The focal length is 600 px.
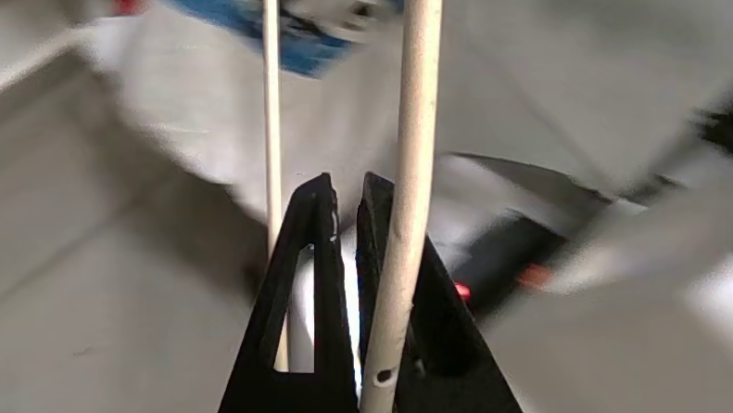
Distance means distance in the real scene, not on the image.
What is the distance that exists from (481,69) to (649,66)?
0.999 ft

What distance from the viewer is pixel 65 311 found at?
85.8 cm

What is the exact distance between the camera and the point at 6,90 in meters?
0.88

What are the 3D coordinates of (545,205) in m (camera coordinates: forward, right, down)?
(0.752, 0.209, -0.001)

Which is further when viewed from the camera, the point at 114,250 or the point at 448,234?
the point at 114,250

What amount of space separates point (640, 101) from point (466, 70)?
0.31m

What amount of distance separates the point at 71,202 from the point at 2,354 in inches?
9.70

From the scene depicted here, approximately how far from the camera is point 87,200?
0.91 meters

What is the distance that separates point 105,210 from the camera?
91.2 cm

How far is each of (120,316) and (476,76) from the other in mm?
705

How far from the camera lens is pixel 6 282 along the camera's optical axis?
85.1cm

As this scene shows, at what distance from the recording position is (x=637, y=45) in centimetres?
114.3

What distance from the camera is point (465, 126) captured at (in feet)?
3.42

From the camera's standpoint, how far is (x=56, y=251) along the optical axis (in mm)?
879

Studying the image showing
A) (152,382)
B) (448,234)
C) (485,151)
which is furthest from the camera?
(485,151)

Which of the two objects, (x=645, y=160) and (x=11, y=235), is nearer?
(x=11, y=235)

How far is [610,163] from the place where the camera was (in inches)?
42.10

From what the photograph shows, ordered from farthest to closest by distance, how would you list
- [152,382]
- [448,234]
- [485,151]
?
[485,151], [152,382], [448,234]

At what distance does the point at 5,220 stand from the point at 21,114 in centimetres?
17.7

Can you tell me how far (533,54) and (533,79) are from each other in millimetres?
48

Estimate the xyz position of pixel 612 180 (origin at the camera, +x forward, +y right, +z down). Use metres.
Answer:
(1.062, 0.401, -0.043)

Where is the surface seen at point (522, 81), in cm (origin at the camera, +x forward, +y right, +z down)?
(108.4, 26.2, -21.5)

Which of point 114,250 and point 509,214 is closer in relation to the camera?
point 509,214
